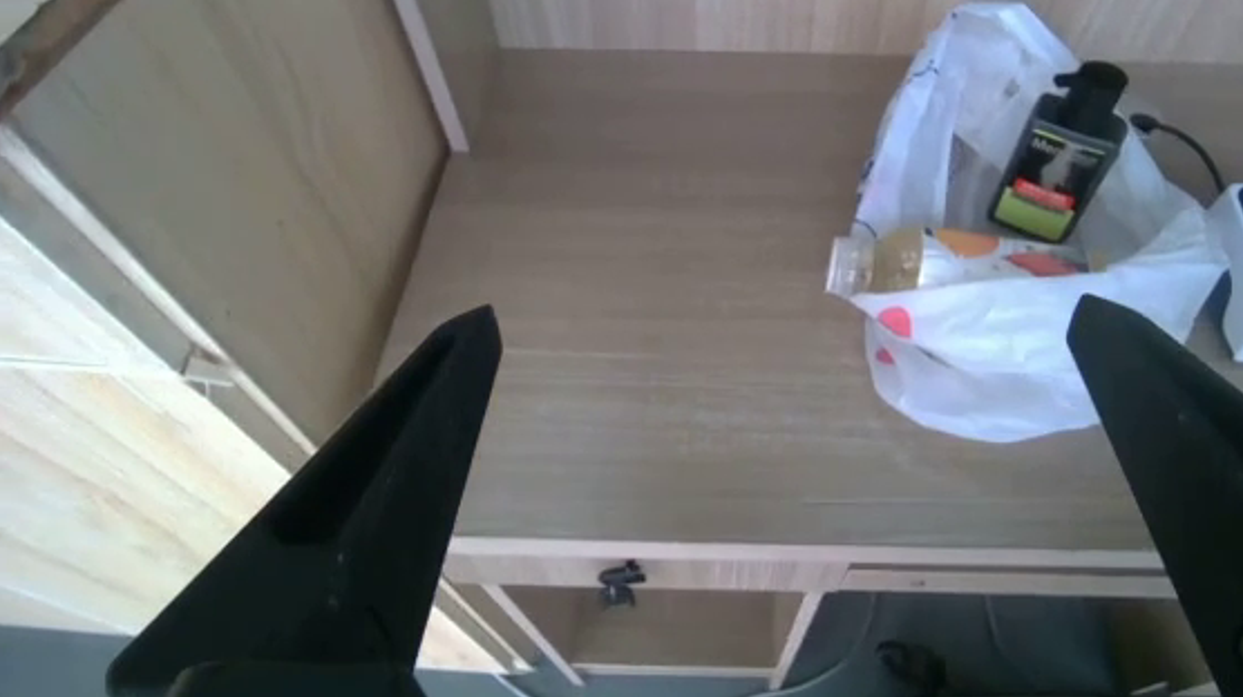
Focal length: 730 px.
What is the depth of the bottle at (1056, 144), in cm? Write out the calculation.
True span ≈ 5.6 cm
Endpoints: (1024, 129), (1108, 169)
Span in pixels = √((1108 - 1024)² + (169 - 129)²) = 93 px
Depth = focal length × true span / span in pixels = 730 × 5.6 / 93 = 44.0 cm
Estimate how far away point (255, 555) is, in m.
0.077
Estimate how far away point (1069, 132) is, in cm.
42.8
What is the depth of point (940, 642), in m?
0.940
